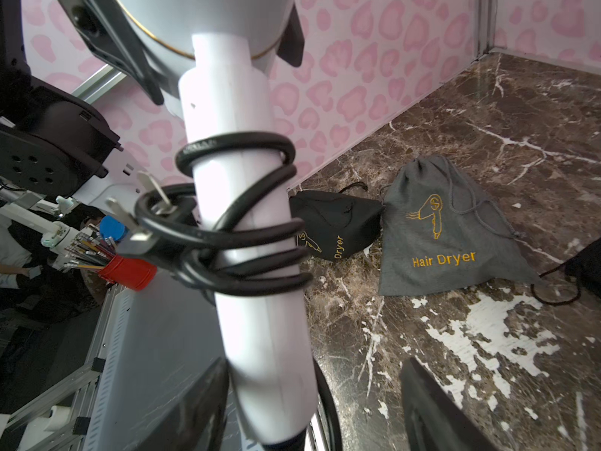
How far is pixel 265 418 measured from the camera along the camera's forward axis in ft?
0.296

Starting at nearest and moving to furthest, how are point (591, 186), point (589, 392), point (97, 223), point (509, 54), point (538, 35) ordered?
point (589, 392), point (591, 186), point (538, 35), point (509, 54), point (97, 223)

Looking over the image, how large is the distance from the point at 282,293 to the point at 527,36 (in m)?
0.826

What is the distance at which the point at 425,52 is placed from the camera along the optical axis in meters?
0.644

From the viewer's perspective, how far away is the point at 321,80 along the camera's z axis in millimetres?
629

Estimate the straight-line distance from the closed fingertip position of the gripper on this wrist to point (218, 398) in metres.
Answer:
0.034

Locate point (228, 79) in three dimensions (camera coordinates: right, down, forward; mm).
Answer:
(-24, -45, 85)

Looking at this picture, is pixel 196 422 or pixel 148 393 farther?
pixel 148 393

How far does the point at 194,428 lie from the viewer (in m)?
0.068

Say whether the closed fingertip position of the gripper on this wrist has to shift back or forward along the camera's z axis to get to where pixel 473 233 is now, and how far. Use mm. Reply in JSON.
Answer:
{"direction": "forward", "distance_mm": 223}

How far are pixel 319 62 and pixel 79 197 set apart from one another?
1.771 ft

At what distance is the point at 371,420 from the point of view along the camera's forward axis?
0.329 meters

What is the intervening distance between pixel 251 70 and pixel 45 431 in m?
0.911

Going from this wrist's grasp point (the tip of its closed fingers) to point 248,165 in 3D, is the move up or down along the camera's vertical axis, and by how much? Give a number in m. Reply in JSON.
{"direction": "up", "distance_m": 0.070}

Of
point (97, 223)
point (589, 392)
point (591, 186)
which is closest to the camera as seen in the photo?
point (589, 392)

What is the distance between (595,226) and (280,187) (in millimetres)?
467

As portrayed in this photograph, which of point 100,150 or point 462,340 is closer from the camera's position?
point 100,150

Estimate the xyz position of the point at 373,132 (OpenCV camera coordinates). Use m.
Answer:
(0.193, -0.227, 0.656)

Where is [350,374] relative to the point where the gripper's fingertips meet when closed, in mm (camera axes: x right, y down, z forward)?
(70, 155, 277)

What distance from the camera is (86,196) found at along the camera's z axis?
29.5 cm

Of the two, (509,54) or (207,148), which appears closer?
(207,148)

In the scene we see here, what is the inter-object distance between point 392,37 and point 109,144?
636 millimetres

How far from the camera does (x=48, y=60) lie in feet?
1.590

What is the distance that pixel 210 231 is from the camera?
83mm

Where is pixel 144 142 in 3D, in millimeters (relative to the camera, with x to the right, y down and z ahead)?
(-362, -181, 612)

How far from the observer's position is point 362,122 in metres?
0.719

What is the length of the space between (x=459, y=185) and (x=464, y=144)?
0.205 meters
